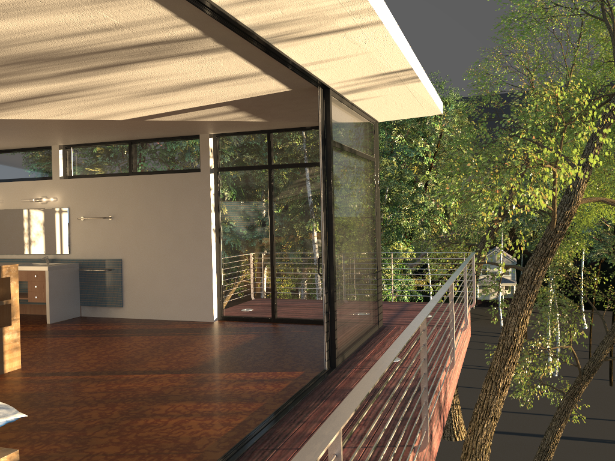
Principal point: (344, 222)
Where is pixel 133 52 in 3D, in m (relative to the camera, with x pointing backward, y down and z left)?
(-3.27, -1.05, 1.30)

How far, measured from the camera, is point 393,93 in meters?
5.37

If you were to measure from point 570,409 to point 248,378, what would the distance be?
1160 centimetres

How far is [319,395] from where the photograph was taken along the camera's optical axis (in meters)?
3.98

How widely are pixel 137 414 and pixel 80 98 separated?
2.32m

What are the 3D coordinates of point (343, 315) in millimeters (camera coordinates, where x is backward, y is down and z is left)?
(-4964, 869, 9)

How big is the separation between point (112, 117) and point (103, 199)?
131 inches

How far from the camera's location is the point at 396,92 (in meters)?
5.36

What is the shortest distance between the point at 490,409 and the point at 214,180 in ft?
17.8

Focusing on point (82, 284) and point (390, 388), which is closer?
point (390, 388)

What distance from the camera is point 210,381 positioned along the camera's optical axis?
14.5ft

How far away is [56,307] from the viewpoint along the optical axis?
7.19m

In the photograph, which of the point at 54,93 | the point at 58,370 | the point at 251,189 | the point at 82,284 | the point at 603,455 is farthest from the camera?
the point at 603,455

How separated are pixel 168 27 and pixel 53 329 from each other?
520 centimetres

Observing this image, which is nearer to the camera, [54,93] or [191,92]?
[54,93]

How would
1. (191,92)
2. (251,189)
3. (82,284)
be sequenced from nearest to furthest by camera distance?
(191,92) < (251,189) < (82,284)

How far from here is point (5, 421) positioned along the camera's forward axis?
2469 mm

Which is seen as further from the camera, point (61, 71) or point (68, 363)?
point (68, 363)

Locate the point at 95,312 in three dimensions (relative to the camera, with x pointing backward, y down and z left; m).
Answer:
(-7.53, 1.28, 3.53)

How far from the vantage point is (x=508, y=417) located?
30235 millimetres

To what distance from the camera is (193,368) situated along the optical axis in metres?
4.82

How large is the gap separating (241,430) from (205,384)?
3.51 ft

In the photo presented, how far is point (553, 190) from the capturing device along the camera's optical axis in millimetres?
8362
